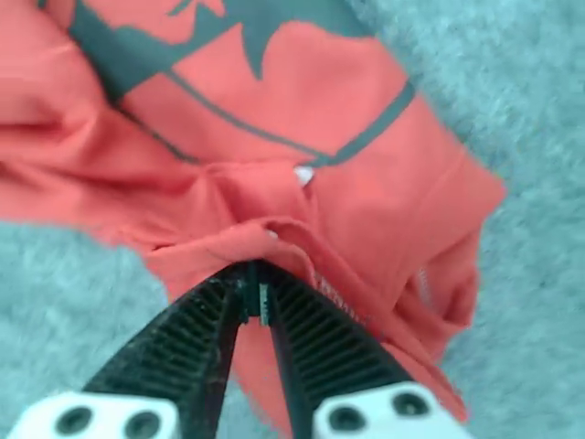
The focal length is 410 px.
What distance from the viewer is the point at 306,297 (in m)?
0.110

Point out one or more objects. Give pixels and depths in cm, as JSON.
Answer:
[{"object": "dark printed graphic", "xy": [203, 31], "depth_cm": 12.5}]

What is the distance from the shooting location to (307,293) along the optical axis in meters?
0.111

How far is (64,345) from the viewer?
6.90 inches

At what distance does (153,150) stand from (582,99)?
142mm

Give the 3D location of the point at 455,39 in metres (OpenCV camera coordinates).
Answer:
(0.052, -0.054, 0.129)

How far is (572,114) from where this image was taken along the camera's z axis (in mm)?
139

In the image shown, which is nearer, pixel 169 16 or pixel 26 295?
pixel 169 16

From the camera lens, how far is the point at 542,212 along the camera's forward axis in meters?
0.154

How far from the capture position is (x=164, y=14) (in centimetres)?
12.3

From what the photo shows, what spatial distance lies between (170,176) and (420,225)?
82mm

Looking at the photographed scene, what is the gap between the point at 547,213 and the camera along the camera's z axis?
0.154m

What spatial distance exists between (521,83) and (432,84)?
0.095 ft

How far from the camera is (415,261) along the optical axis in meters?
0.139

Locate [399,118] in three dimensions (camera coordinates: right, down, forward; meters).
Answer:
(0.034, -0.029, 0.125)

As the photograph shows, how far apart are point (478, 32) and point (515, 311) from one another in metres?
0.111
